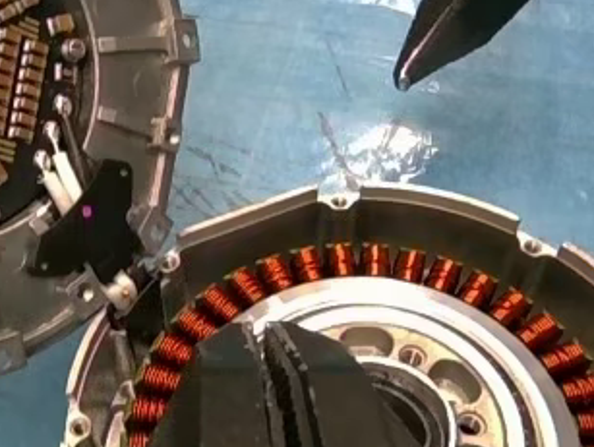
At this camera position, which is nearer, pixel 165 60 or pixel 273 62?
pixel 165 60

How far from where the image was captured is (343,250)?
0.14 metres

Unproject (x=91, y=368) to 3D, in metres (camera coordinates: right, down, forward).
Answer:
(-0.033, 0.023, 0.119)

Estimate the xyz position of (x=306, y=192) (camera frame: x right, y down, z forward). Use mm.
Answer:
(1, -5, 142)

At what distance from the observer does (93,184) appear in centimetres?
12.0

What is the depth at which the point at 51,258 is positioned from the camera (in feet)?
0.38

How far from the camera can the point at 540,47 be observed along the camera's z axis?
9.72 inches

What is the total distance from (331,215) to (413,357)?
1.25 inches

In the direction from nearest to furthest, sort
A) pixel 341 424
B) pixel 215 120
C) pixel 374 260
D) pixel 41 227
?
pixel 341 424, pixel 41 227, pixel 374 260, pixel 215 120

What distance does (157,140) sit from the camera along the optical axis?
132 mm

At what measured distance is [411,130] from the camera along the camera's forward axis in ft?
0.71

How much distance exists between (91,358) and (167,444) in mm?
50

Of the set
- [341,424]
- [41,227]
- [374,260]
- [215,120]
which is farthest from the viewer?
[215,120]

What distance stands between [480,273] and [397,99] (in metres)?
0.10

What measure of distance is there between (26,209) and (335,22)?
161 mm

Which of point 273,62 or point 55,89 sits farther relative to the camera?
point 273,62

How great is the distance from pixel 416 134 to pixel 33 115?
12.1 centimetres

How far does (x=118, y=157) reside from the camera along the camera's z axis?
5.01 inches

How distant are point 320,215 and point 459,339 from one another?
1.37 inches

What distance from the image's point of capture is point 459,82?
232mm

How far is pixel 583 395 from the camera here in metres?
0.12

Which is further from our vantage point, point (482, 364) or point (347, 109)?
point (347, 109)

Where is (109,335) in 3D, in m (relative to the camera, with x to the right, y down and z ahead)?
(-0.031, 0.019, 0.124)
